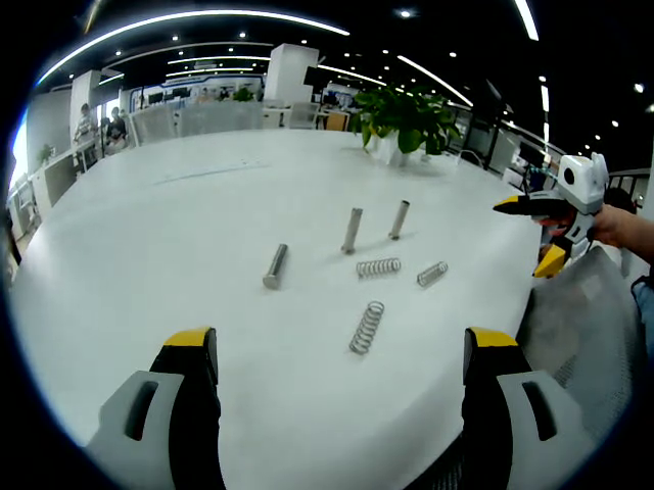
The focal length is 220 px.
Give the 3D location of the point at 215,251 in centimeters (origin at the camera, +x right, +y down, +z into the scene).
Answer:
(-14.4, 1.5, 23.0)

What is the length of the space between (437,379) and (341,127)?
4780 mm

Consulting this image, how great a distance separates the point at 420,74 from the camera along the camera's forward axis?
4.216 m

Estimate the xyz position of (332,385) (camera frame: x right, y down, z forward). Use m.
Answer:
(-0.002, 0.110, 0.135)

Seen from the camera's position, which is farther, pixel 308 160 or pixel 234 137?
pixel 234 137

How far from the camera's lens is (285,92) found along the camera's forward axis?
4.213 meters

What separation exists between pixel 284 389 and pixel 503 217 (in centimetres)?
71.2

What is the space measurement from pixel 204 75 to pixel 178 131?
5.496 m

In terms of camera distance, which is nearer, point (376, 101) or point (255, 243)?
point (255, 243)

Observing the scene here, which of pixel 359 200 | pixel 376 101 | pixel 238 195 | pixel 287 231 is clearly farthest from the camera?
pixel 376 101

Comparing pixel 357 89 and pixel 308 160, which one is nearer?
pixel 308 160

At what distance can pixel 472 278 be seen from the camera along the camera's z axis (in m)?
0.264

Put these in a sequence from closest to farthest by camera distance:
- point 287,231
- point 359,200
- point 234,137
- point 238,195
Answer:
point 287,231 < point 238,195 < point 359,200 < point 234,137

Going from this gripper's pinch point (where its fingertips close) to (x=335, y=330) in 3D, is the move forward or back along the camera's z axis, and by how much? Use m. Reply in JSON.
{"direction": "forward", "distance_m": 0.062}

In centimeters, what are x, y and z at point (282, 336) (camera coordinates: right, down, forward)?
(-4.4, 8.1, 16.4)

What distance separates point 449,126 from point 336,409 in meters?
0.742

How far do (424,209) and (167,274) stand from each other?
45.7 cm

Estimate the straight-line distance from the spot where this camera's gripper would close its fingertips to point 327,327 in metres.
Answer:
0.067

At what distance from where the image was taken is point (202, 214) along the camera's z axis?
28.7 cm

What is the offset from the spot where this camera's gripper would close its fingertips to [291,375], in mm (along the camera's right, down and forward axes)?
(-37, 44, 22)

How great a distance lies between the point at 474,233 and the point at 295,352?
0.410 metres

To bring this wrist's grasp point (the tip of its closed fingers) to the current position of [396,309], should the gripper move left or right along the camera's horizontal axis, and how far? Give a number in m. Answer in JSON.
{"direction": "right", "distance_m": 0.059}

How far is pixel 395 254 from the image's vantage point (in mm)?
282

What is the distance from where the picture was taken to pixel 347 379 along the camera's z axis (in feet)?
0.463

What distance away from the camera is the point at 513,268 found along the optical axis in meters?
0.302

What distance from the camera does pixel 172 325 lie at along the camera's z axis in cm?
14.2

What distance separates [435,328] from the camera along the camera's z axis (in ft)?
0.622
